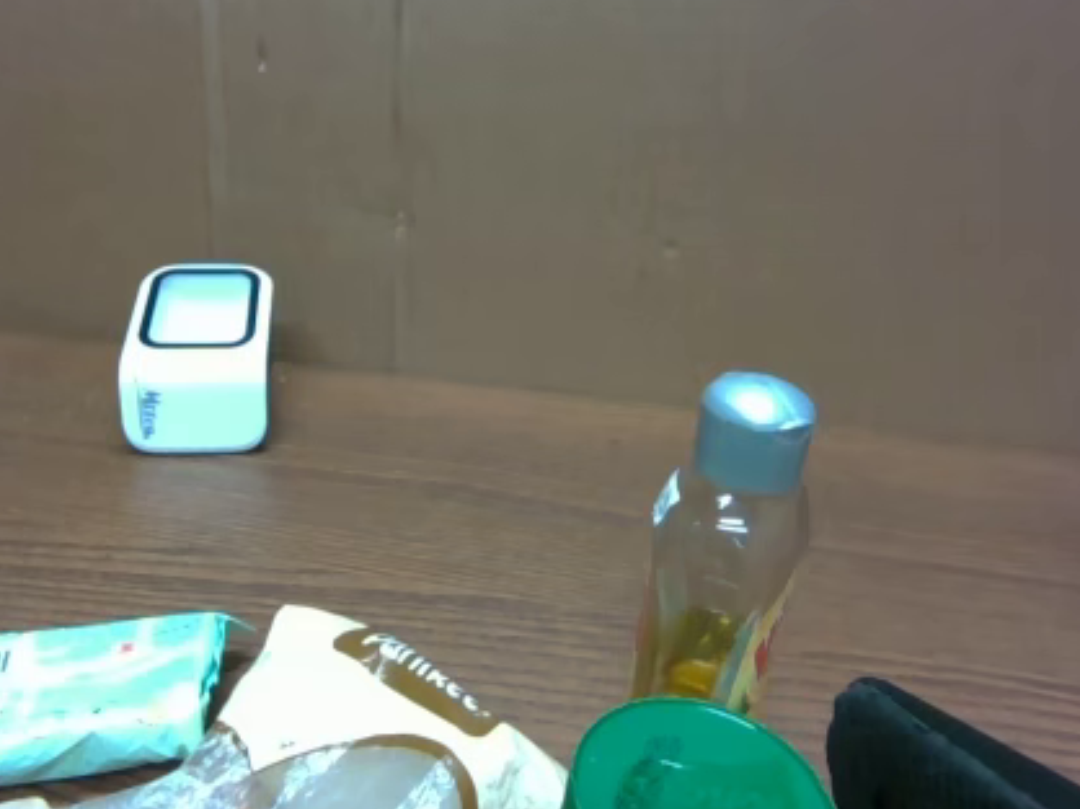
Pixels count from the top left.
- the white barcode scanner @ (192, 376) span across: 3.5 inches
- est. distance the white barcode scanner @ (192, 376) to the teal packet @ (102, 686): 9.1 inches
